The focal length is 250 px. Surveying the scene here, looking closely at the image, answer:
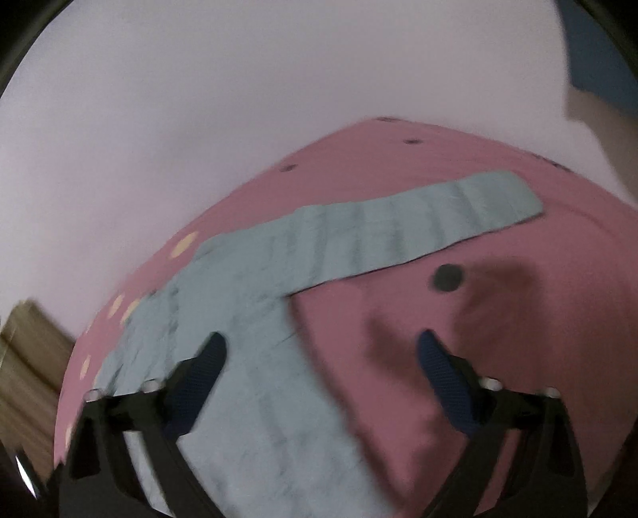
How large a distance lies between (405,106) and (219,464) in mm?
957

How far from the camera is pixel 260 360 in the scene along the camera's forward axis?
26.6cm

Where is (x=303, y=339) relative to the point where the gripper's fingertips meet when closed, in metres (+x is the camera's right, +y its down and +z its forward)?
(-0.022, 0.045, 0.139)

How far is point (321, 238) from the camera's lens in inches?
15.01

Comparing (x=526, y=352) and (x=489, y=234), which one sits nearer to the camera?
(x=526, y=352)

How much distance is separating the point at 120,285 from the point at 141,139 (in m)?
0.61

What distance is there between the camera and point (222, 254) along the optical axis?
0.47 m

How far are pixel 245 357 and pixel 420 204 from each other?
0.32 meters

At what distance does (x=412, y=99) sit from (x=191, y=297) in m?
0.80

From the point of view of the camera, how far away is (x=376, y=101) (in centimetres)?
75.9

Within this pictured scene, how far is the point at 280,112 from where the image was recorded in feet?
2.29

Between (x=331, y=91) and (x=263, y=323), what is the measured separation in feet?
2.62

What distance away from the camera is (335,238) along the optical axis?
370mm

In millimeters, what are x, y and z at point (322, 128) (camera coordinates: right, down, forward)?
(-1, -489, 778)

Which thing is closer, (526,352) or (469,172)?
(526,352)

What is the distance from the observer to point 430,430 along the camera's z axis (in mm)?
152

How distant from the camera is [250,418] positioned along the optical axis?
216 mm

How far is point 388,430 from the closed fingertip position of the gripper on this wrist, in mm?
119

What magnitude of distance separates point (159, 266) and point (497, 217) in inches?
33.55

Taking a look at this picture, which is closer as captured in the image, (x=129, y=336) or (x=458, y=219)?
(x=458, y=219)

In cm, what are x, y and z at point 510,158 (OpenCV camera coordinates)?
(36.8, -21.2, 34.4)

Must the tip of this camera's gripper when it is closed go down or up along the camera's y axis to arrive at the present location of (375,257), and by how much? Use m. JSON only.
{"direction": "up", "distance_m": 0.048}

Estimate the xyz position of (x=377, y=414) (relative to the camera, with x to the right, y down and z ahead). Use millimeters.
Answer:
(47, 127, 181)

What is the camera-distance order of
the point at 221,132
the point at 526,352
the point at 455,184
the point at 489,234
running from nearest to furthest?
the point at 526,352 → the point at 489,234 → the point at 455,184 → the point at 221,132

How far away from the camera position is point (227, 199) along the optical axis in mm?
745

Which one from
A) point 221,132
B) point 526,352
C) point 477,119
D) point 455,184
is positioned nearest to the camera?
point 526,352

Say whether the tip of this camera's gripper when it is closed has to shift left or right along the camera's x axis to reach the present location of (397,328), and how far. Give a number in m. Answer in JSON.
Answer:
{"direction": "right", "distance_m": 0.073}
